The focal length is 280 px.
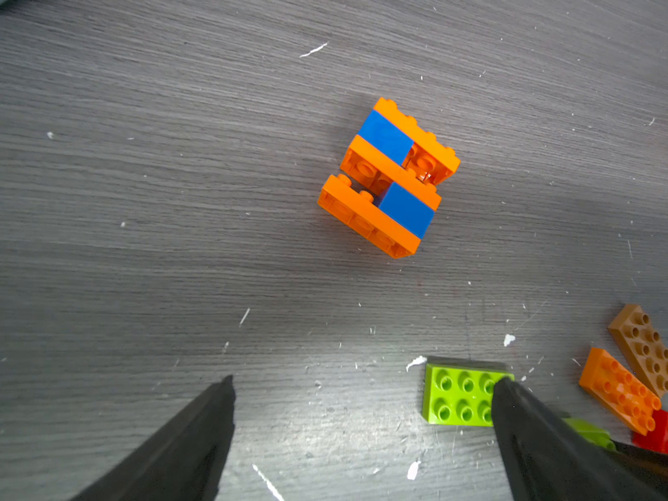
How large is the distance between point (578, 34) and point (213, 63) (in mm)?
337

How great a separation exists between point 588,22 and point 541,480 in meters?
0.39

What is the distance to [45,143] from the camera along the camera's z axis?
0.16 metres

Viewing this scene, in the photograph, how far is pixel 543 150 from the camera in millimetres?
225

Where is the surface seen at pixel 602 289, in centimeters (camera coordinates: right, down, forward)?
(23.0, 3.1, 22.1)

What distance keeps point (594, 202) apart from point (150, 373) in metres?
0.35

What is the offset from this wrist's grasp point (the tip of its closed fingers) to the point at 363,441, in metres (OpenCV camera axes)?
(0.011, 0.061, 0.076)

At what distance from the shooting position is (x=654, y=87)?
266 mm

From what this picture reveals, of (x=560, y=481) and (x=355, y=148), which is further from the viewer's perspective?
(x=355, y=148)

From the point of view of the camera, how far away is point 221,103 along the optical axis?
179 mm

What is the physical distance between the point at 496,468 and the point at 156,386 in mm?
219

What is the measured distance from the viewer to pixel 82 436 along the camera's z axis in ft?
0.49

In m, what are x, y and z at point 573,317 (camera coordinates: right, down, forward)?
(0.194, 0.051, 0.212)

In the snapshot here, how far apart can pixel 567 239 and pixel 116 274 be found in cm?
31.8

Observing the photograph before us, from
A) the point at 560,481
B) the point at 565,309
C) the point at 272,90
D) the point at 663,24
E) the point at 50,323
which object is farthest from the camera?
the point at 663,24

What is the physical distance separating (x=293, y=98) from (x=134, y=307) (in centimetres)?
15.0

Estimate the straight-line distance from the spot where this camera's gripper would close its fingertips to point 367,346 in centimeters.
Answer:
8.5

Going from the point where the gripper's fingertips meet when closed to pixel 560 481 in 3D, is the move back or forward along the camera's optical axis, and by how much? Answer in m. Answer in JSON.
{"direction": "back", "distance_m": 0.032}

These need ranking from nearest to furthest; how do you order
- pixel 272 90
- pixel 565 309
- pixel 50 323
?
1. pixel 50 323
2. pixel 272 90
3. pixel 565 309

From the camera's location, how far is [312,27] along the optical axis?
0.648 feet

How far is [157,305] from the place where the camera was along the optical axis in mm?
161

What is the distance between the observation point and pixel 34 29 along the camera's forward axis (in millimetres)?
165

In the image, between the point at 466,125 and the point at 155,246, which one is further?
the point at 466,125

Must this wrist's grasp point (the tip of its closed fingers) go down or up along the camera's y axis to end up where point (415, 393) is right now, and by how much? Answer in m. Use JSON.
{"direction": "down", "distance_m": 0.040}

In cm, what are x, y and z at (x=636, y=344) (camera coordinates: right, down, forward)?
(24.7, 7.2, 21.0)

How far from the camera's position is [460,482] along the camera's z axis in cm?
18.1

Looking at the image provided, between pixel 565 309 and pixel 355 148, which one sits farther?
pixel 565 309
